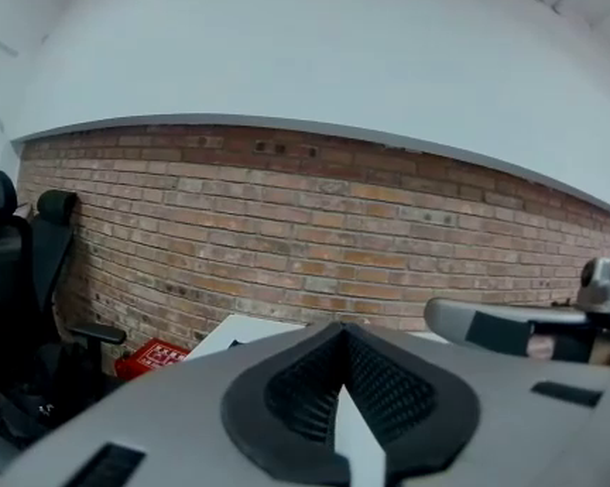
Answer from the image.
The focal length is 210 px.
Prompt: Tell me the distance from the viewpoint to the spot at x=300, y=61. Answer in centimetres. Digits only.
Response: 54.6

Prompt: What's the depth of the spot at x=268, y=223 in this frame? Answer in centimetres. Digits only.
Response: 75.4

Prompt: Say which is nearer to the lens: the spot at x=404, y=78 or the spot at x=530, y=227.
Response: spot at x=404, y=78

